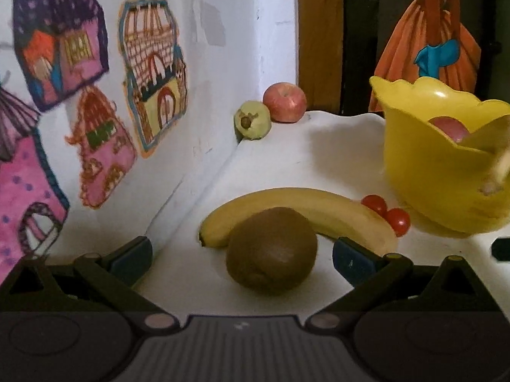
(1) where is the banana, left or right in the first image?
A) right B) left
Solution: A)
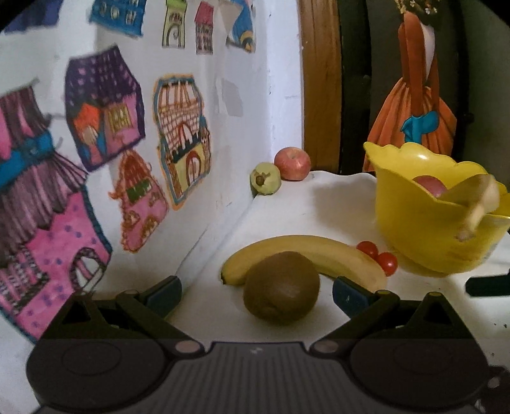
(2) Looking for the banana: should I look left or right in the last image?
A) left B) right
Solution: B)
